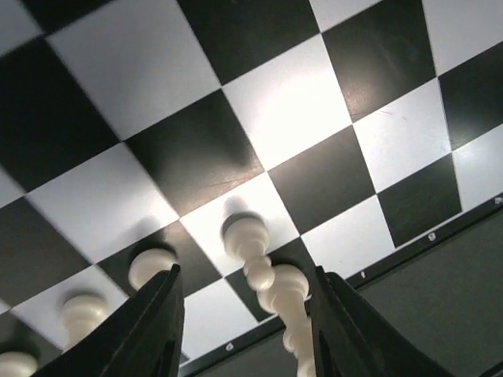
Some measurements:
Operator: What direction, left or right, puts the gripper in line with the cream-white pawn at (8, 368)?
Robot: That's left.
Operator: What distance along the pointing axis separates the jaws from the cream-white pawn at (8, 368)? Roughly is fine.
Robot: Roughly 1 centimeter ahead of the tips.
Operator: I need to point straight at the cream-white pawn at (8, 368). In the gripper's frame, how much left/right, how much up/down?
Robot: Shift 3.2 inches to the left and 1.8 inches down.
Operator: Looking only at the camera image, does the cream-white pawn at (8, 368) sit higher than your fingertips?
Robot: No.
